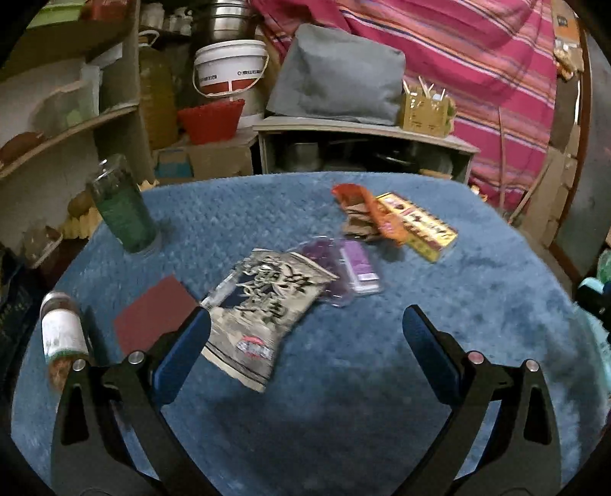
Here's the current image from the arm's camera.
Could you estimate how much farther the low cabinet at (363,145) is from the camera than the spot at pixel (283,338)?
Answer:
roughly 65.4cm
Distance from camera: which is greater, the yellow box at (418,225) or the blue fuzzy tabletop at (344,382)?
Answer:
the yellow box
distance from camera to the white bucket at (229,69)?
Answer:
roughly 64.9cm
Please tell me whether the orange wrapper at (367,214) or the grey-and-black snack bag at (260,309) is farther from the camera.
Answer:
the orange wrapper
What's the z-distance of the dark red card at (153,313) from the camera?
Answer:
roughly 16.8cm
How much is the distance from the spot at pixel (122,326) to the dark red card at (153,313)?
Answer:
roughly 3.7cm
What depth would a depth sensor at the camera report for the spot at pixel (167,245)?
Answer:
roughly 25.9cm
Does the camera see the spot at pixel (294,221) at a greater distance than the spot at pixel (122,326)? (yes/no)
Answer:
yes
